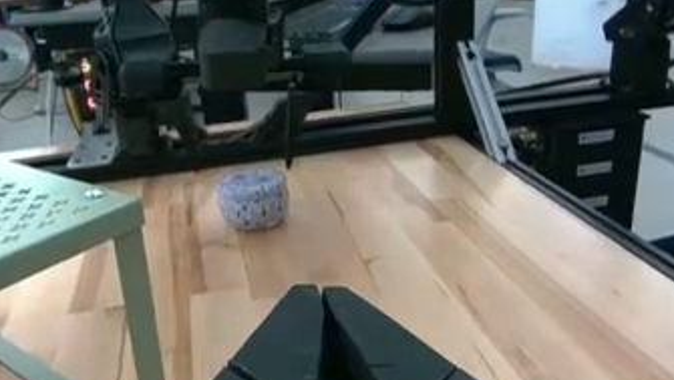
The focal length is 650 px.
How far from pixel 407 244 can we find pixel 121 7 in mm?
359

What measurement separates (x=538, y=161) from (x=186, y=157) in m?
0.413

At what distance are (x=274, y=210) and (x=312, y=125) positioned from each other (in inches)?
9.83

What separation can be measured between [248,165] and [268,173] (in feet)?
0.518

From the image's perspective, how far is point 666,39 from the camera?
2.636ft

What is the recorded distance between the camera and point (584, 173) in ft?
2.676

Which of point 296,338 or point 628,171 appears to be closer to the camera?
point 296,338

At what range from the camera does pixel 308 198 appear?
620mm

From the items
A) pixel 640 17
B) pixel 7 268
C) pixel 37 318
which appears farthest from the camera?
pixel 640 17

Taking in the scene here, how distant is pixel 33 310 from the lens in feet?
1.476

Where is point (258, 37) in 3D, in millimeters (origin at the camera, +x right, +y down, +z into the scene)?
(-59, -113, 478)

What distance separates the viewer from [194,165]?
2.348ft

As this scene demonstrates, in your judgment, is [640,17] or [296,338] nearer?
[296,338]

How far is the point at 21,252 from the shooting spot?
0.761ft

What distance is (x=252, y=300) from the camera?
0.451 metres

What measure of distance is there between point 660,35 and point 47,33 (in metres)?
0.898

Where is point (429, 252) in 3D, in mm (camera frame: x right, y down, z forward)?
(68, 48, 508)

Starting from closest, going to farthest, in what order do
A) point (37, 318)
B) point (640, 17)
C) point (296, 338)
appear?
point (296, 338)
point (37, 318)
point (640, 17)

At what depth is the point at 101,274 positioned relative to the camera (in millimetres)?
496

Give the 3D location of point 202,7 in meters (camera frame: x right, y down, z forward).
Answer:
(-0.106, -0.142, 0.497)

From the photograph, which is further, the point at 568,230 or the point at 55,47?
the point at 55,47

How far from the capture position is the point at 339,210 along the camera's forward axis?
591 mm

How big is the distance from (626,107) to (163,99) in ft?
1.751
